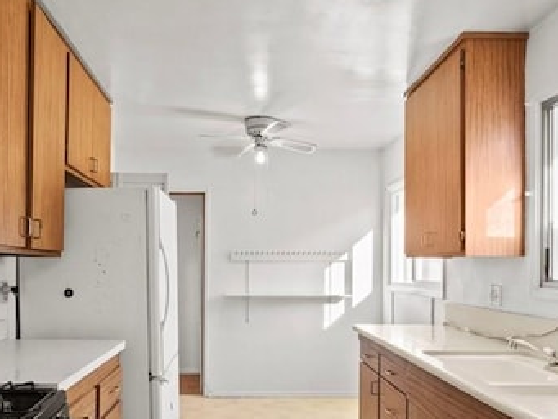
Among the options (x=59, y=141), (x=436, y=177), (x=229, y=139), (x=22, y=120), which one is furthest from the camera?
(x=229, y=139)

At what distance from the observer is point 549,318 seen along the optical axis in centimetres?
224

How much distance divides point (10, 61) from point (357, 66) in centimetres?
181

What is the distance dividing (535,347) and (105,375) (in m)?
1.95

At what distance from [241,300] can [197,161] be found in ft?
4.68

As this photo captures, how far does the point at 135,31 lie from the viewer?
2415mm

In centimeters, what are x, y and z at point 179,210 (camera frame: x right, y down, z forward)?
(-117, 2, 558)

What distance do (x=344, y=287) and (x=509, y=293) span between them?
230 cm

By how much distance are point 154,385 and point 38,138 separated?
54.8 inches

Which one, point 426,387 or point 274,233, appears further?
point 274,233

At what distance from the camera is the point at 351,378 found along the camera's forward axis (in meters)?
4.69

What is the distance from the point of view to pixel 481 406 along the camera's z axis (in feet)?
5.23

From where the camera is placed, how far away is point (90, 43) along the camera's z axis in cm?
252

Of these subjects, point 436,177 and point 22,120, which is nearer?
point 22,120

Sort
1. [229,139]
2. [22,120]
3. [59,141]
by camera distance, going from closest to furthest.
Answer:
[22,120] < [59,141] < [229,139]

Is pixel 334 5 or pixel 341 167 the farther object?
pixel 341 167

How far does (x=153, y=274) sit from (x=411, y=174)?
5.54 ft

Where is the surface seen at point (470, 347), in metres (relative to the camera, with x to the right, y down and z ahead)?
(0.92, 0.67, 2.37)

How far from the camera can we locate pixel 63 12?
2222mm

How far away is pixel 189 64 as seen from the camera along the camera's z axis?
280 centimetres

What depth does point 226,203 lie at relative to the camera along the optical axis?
4772mm

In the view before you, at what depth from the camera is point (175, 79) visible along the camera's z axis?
300 cm

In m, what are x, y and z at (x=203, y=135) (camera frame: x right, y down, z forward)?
(-0.66, -0.62, 4.21)
